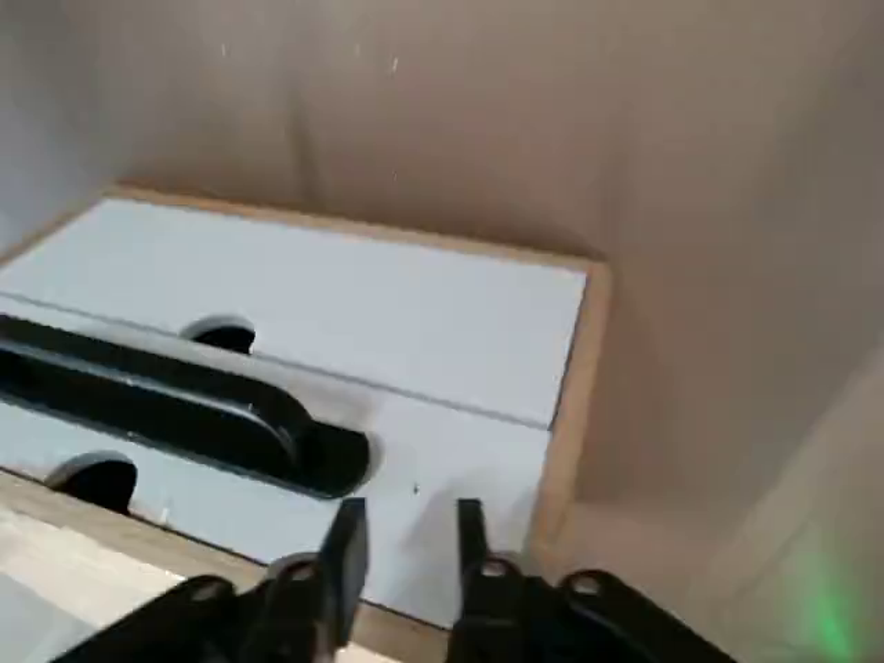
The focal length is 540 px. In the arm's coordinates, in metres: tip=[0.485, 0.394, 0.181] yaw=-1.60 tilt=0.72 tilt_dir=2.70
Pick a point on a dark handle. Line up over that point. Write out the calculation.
Dark handle: at (166, 409)
Where the gripper would land: (542, 212)
Gap right in the picture ≈ -0.115 m
Gap up in the picture ≈ -0.020 m
Picture right, in the arm's axes = (cos(yaw), sin(yaw)) = (cos(-1.60), sin(-1.60)) = (-0.029, -1.000)
Picture up, in the arm's axes = (-sin(yaw), cos(yaw)) = (1.000, -0.029)
Move = gap right * picture right + gap up * picture up = -0.115 * (-0.029, -1.000) + (-0.020) * (1.000, -0.029) = (-0.017, 0.116) m
Target = tip + move = (0.485, 0.394) + (-0.017, 0.116) = (0.468, 0.510) m
Length of the move = sqrt((-0.017)^2 + 0.116^2) = 0.117 m
Lined up already (within 0.02 m)? 0.117 >= 0.02, so no
